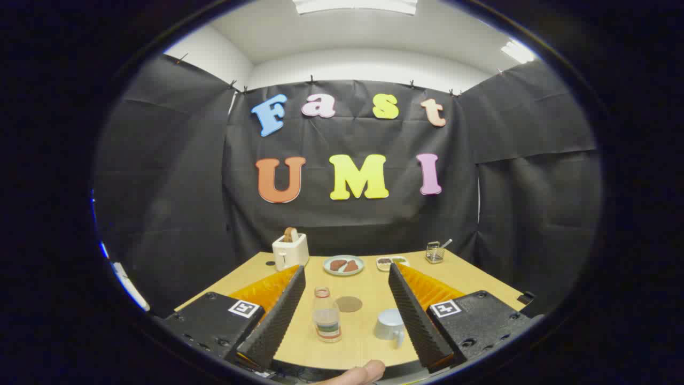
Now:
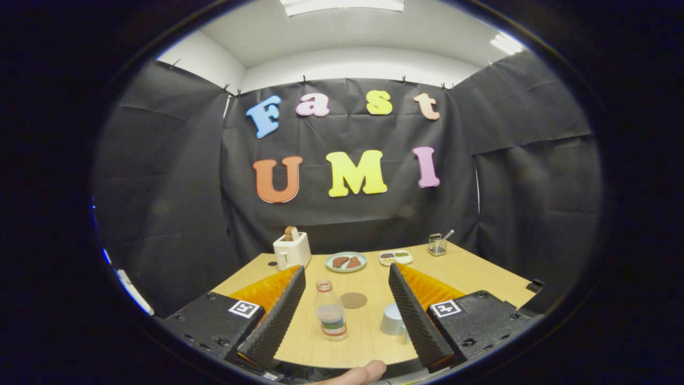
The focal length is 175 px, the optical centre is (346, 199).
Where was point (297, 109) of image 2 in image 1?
[303, 109]
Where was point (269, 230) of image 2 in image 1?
[268, 230]
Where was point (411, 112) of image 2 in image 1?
[417, 117]
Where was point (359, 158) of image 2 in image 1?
[363, 161]
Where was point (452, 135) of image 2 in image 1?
[457, 142]
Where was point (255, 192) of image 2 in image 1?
[257, 191]
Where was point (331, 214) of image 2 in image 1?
[331, 216]
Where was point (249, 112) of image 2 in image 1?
[254, 110]
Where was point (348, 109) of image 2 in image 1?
[354, 112]
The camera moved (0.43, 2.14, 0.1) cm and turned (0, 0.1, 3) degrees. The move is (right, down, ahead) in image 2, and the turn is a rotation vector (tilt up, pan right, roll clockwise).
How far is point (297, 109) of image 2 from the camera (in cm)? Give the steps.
Same point in image 1: (303, 109)
Lens distortion: too large to triangulate
Depth by eye ≈ 98.5 cm
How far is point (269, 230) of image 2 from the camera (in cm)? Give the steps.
Same point in image 1: (268, 230)
Lens distortion: too large to triangulate
Depth by eye ≈ 96.6 cm
